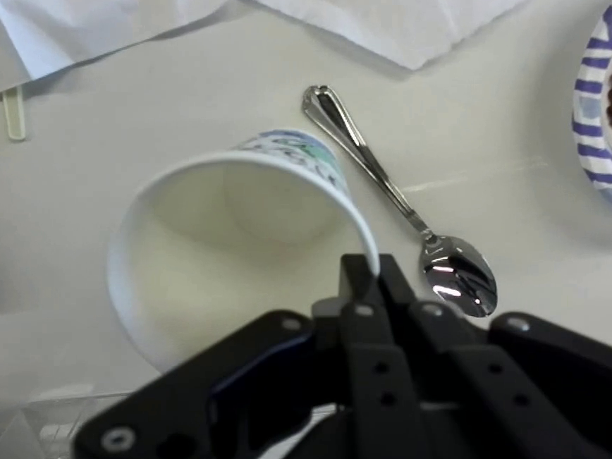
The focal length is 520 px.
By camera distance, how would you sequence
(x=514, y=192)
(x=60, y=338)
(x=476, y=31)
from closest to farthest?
1. (x=476, y=31)
2. (x=514, y=192)
3. (x=60, y=338)

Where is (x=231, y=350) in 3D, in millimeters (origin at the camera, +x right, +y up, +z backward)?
(-16, -26, -109)

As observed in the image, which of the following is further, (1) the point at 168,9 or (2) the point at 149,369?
(2) the point at 149,369

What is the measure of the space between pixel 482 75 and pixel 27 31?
0.788ft

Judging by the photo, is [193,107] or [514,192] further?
[514,192]

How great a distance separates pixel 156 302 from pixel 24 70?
17.1 cm

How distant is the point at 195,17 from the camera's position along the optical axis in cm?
26.9

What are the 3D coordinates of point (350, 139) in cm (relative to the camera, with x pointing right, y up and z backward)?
(2.5, 5.1, -29.5)

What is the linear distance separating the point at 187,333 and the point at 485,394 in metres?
0.119

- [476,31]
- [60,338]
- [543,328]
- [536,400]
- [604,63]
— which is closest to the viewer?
[536,400]

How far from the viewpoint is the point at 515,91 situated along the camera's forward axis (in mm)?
289

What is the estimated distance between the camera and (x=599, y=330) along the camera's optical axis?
0.350m

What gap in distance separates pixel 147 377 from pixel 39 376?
0.079m

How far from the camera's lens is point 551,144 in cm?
30.0

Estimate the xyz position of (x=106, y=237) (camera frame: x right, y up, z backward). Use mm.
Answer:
(-127, -5, -320)

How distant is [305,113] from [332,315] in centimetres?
17.9

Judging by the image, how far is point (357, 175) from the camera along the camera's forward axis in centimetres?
30.6

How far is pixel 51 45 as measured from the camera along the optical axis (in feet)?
0.877

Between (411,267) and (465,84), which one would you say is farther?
(411,267)

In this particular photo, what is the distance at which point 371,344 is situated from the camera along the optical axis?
0.354 feet

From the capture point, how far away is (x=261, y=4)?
269mm

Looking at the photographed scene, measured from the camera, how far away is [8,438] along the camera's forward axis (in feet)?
1.160

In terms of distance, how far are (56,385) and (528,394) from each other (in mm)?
362
